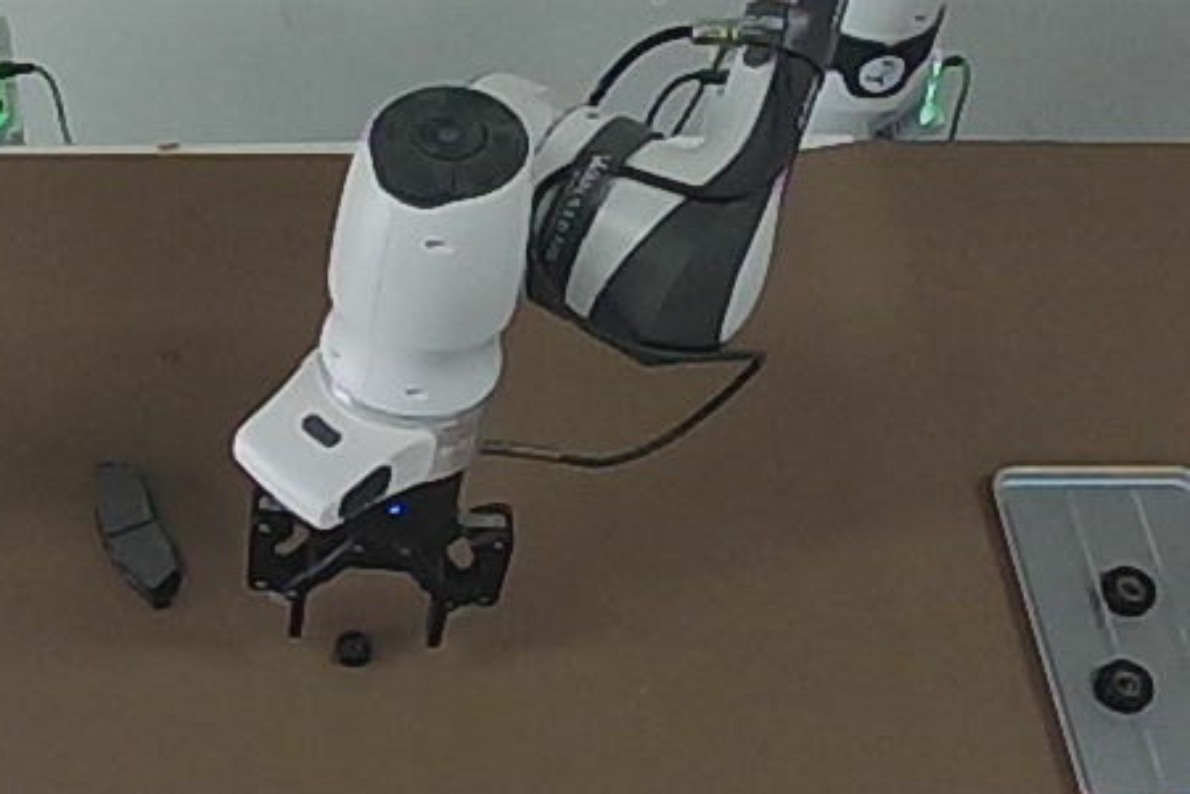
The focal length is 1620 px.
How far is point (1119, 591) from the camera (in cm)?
101.6
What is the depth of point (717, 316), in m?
0.741
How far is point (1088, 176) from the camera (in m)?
1.233
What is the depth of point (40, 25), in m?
1.925
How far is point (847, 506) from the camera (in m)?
1.061
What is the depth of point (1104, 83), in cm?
205.2
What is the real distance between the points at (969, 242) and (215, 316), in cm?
55.5
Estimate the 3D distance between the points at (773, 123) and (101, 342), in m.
0.549
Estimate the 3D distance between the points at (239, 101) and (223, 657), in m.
1.196
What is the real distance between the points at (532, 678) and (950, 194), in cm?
53.0
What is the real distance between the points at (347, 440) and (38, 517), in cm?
35.5
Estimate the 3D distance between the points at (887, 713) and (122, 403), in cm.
53.0
